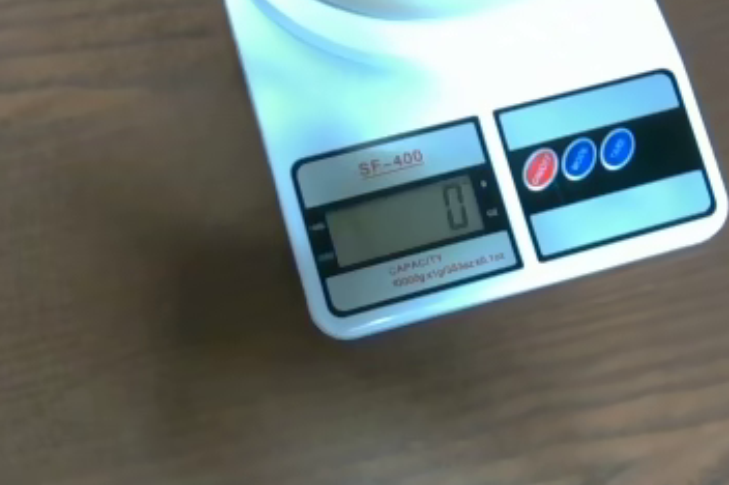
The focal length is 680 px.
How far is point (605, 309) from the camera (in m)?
0.238
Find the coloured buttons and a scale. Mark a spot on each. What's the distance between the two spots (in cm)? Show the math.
Coloured buttons: at (578, 156), depth ≈ 23.2 cm
Scale: at (585, 21), depth ≈ 23.9 cm
Difference across the image ≈ 5.0 cm
Depth difference = 23.9 − 23.2 = 0.7 cm
Distance = √(difference across the image² + depth difference²) = √(5.0² + 0.7²) = 5.0 cm
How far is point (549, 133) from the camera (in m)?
0.232
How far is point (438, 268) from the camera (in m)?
0.225
